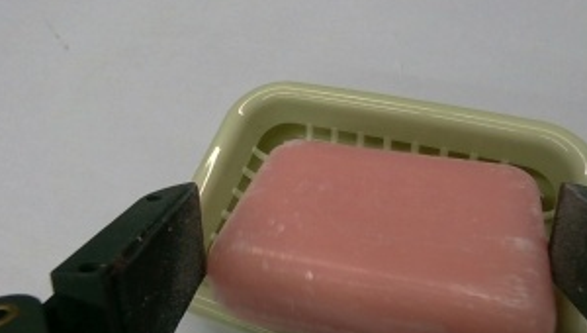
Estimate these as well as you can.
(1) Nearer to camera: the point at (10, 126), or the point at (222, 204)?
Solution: the point at (222, 204)
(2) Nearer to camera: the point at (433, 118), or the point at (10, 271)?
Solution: the point at (433, 118)
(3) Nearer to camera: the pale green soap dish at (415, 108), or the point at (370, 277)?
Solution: the point at (370, 277)
